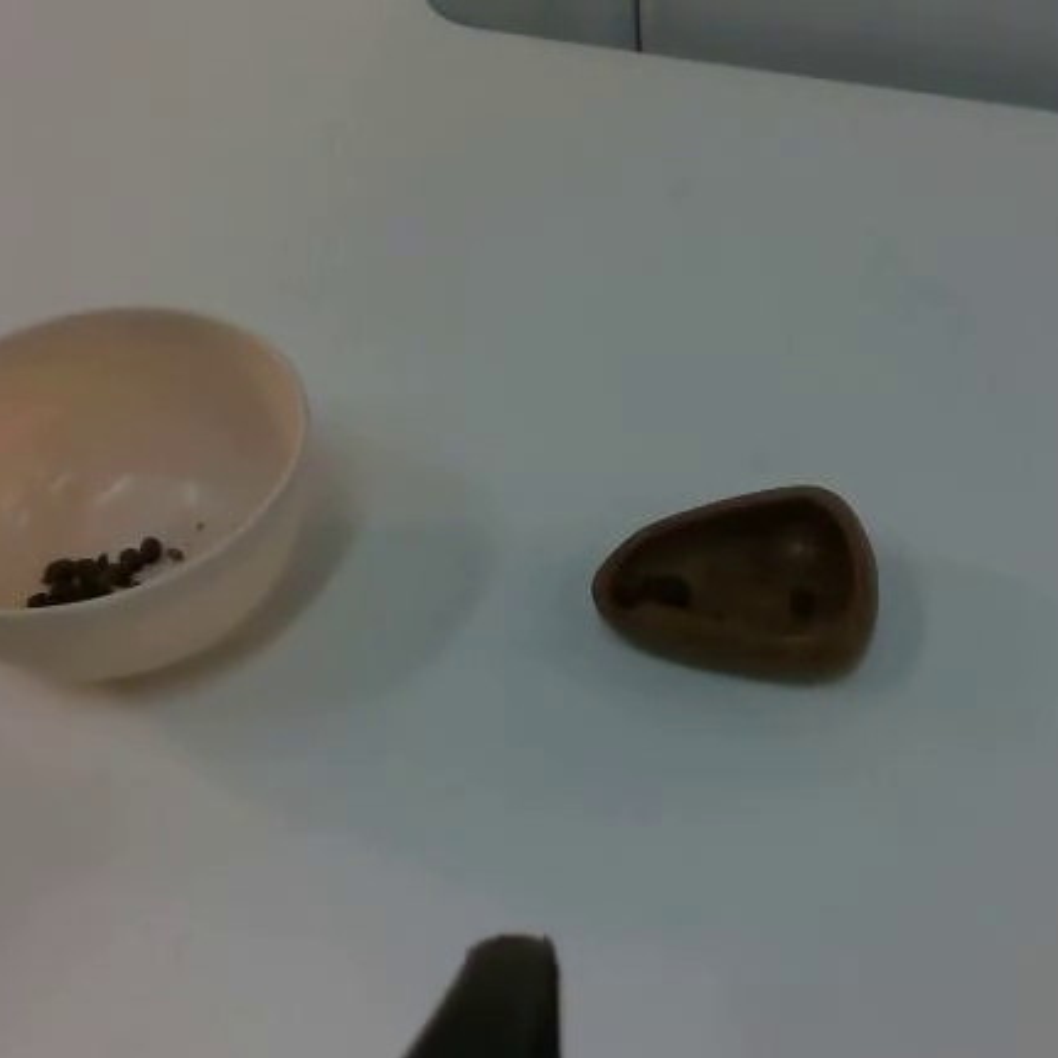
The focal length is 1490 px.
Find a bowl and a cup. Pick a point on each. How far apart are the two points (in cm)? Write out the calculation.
Bowl: pixel (84, 488), depth ≈ 55.4 cm
Cup: pixel (744, 584), depth ≈ 51.6 cm
Difference in the image plane ≈ 24.2 cm
Depth difference = 55.4 - 51.6 = 3.8 cm
Distance = √(difference in the image plane² + depth difference²) = √(24.2² + 3.8²) = 24.5 cm
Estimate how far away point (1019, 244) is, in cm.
64.0
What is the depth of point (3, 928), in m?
0.451
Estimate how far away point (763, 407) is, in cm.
58.3
